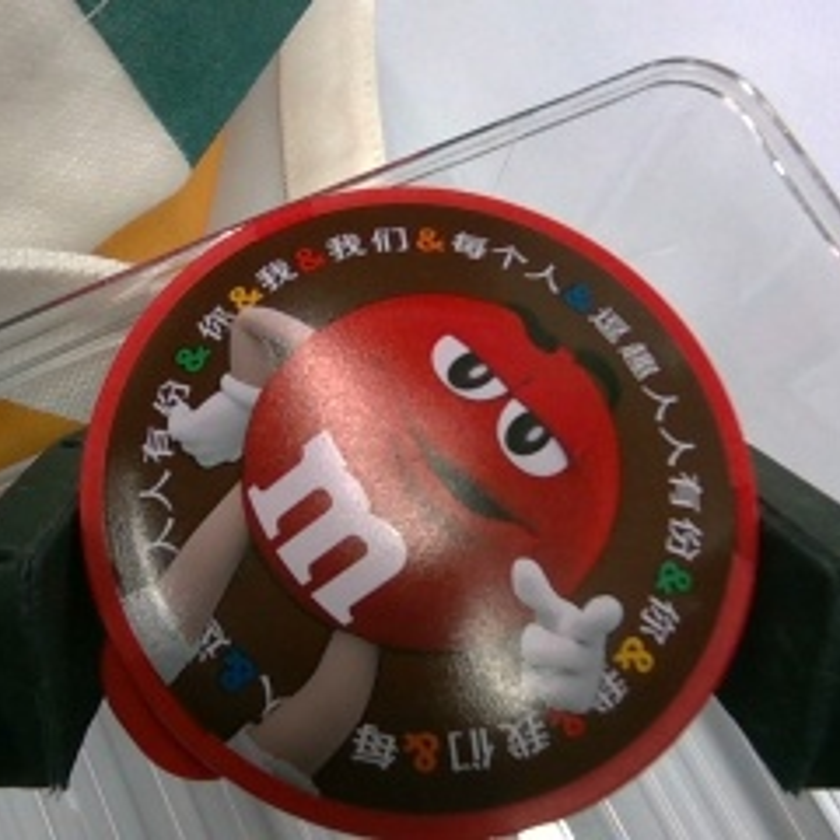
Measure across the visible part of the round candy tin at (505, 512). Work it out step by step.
Actual size ≈ 6.5 cm
Edges: (85, 512), (754, 512)
Size in the image = 754 − 85 = 669 px
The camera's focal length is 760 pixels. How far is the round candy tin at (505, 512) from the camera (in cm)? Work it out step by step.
Depth = focal length × actual size / size in the image = 760 × 6.5 / 669 = 7.4 cm
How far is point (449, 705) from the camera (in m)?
0.069
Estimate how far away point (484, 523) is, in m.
0.073
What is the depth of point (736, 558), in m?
0.073
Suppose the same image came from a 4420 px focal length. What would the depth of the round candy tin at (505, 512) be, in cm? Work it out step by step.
Depth = focal length × actual size / size in the image = 4420 × 6.5 / 669 = 42.9 cm
